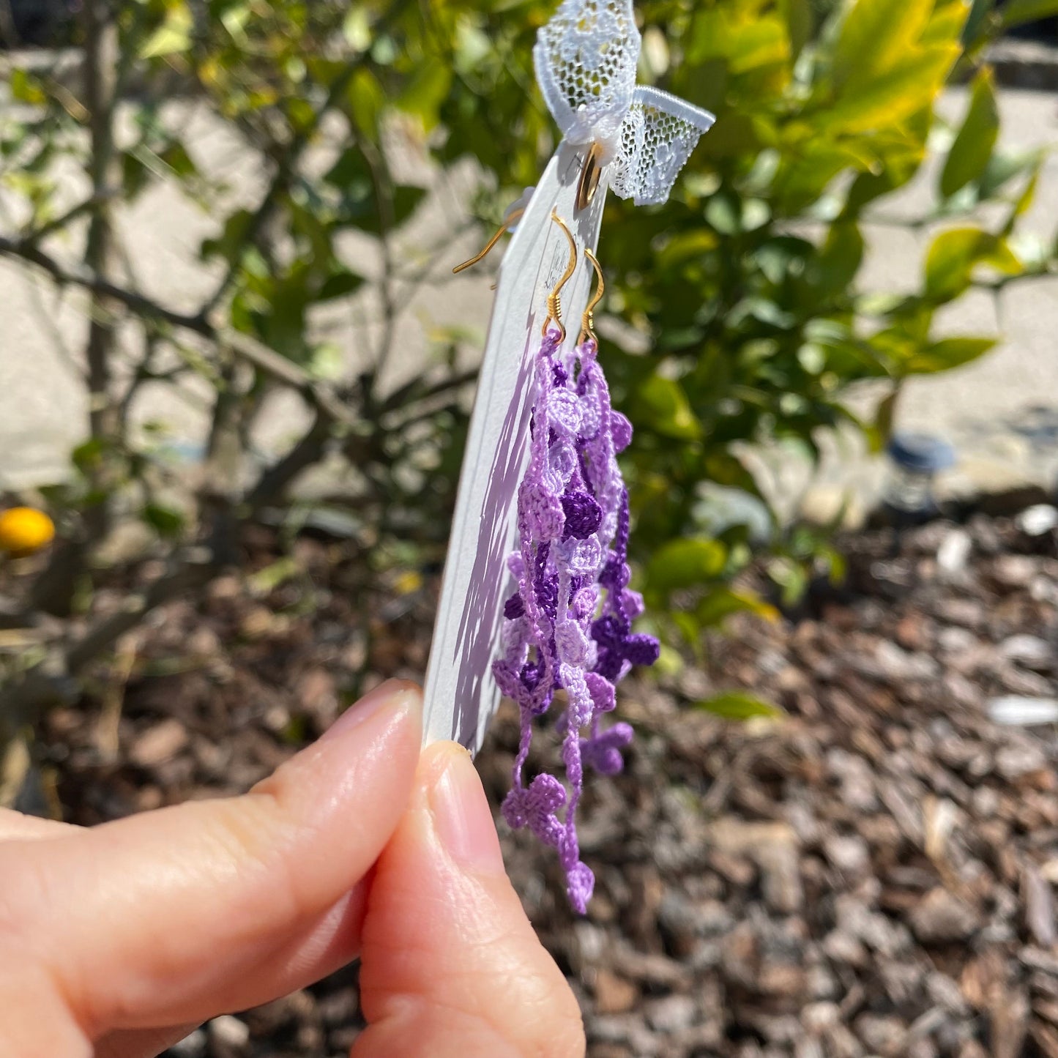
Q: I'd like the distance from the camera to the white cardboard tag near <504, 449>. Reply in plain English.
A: Close to 186 millimeters.
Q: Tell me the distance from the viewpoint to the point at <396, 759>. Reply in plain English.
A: Roughly 201 millimeters.
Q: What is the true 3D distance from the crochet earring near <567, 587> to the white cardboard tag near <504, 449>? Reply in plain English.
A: Just about 19 millimeters.
